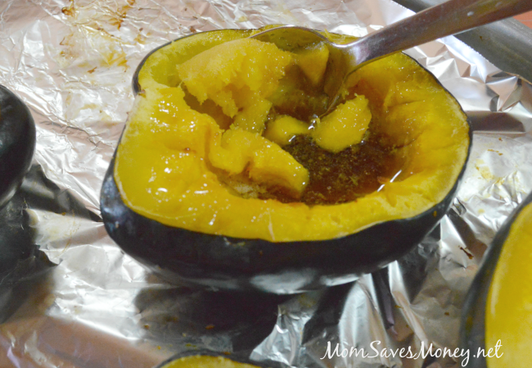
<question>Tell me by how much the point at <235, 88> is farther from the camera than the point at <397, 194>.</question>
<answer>Roughly 44 mm</answer>
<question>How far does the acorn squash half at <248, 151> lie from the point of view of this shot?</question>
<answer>Roughly 235 mm</answer>
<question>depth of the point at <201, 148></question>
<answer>Roughly 222 mm</answer>
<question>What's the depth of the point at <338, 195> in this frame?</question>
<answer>Roughly 240 mm</answer>
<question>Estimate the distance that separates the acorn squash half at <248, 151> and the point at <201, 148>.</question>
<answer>Roughly 21 mm</answer>
